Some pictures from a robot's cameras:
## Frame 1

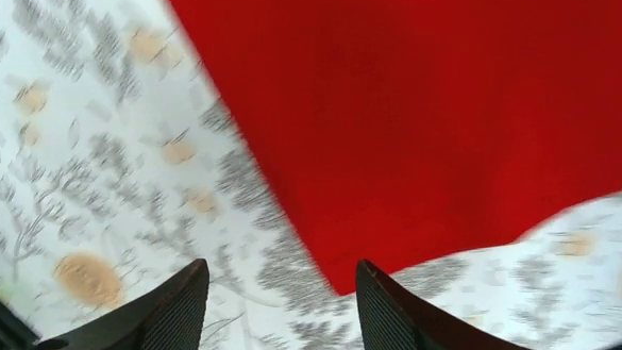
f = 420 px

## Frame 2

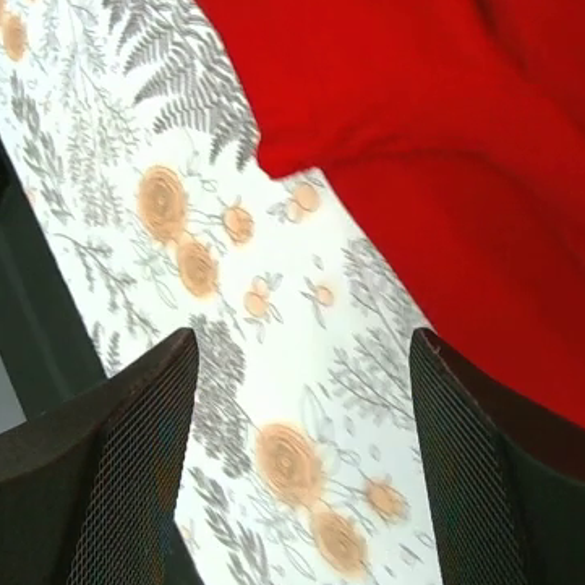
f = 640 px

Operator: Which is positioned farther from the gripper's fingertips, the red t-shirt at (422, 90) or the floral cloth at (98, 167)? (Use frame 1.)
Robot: the floral cloth
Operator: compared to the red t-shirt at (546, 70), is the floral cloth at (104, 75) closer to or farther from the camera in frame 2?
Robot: farther
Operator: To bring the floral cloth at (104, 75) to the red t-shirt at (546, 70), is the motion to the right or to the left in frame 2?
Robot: right
